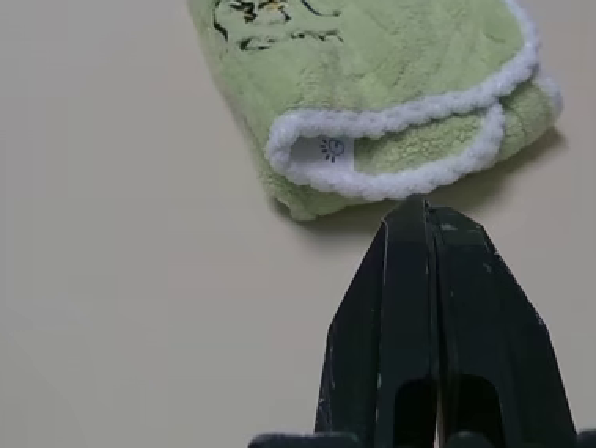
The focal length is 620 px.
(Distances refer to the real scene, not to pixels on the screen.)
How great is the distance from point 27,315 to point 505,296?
0.165 m

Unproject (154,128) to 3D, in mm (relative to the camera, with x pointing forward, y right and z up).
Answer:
(259, -58, 40)

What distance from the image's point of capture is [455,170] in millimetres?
225

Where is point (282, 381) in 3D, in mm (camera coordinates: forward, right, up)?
(194, -4, -47)

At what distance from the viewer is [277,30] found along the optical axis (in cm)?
25.1

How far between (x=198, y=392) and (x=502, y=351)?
0.128m

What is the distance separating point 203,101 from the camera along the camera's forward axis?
0.882 feet

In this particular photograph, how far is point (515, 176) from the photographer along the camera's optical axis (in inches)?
9.71

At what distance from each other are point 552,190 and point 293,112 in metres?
0.111

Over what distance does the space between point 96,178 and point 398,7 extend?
0.150 meters

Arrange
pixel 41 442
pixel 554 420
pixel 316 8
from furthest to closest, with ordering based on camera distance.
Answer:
1. pixel 316 8
2. pixel 41 442
3. pixel 554 420

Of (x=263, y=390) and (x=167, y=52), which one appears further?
(x=167, y=52)

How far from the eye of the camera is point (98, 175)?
0.243 m

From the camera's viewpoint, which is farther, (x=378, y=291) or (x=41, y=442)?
(x=41, y=442)

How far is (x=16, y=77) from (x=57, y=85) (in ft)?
0.062

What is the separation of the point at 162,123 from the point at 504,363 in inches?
8.15

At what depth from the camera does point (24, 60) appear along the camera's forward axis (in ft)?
0.935

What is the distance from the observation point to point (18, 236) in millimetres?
226

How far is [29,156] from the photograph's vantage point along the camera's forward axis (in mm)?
249

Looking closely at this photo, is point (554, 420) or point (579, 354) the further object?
point (579, 354)

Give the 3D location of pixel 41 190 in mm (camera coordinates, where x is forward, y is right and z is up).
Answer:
(238, -94, 13)

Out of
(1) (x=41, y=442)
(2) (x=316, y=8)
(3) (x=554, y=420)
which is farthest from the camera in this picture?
(2) (x=316, y=8)

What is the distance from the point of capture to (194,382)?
19.4cm
